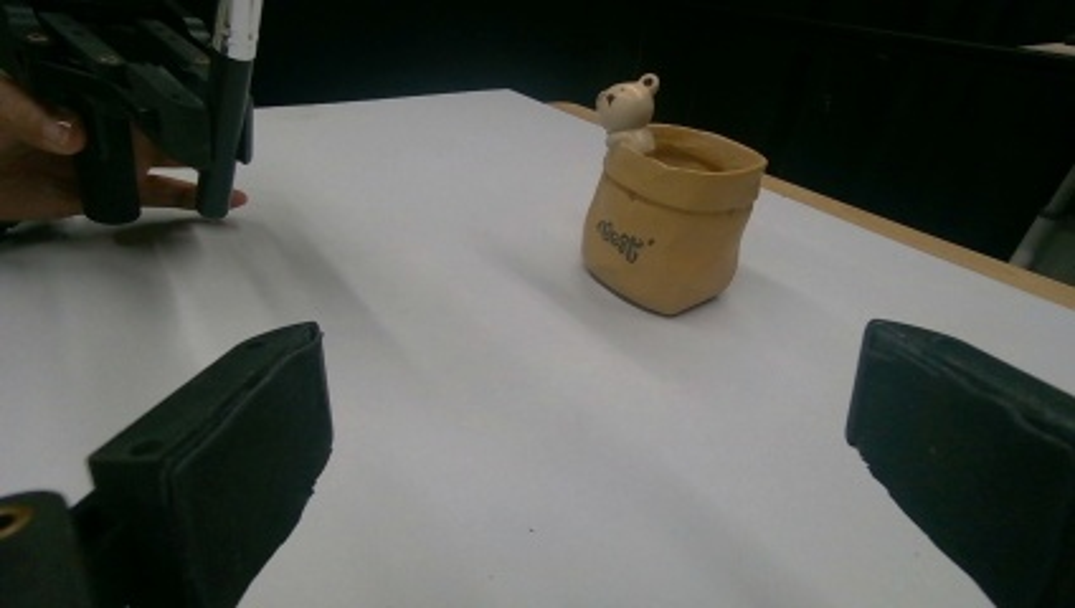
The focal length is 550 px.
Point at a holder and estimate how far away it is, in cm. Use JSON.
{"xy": [665, 221], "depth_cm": 25.9}
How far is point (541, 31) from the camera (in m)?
1.234
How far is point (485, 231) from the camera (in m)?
0.354
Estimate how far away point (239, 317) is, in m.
0.254
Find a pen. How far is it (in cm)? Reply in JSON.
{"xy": [237, 87], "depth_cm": 18.2}
